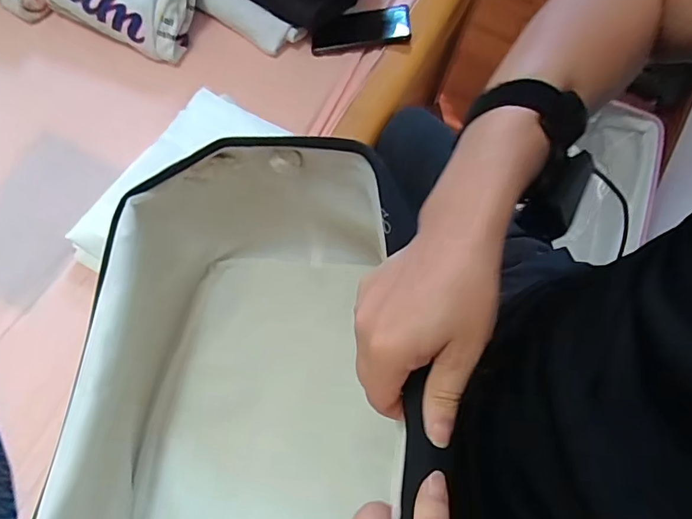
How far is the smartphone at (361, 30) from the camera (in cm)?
77.5
